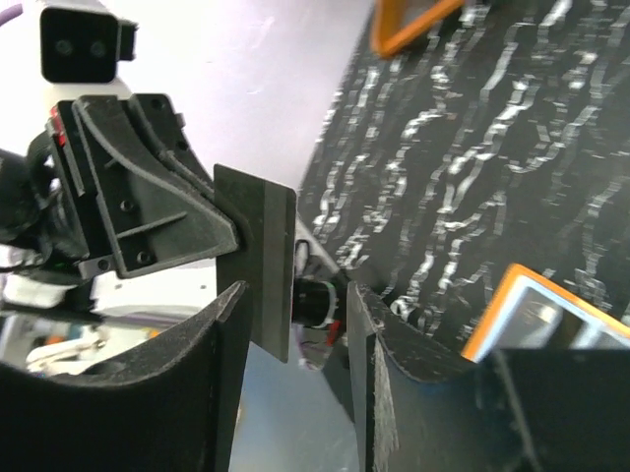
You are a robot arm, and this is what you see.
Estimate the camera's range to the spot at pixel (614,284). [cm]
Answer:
Close to 29.0 centimeters.
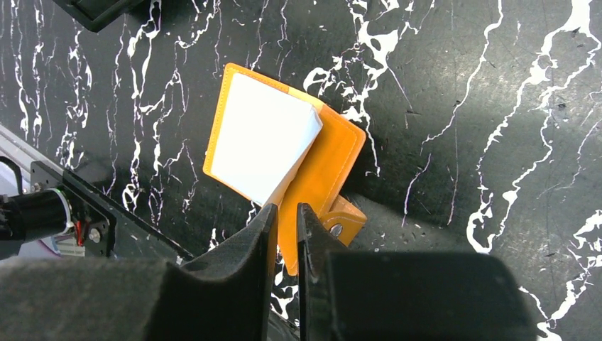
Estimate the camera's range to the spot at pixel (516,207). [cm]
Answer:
Close to 18.1 centimeters.
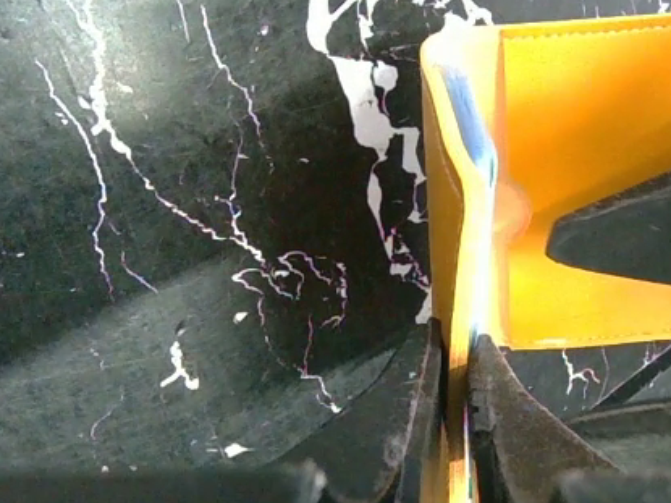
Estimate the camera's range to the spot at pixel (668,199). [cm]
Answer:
Close to 15.5 centimeters.
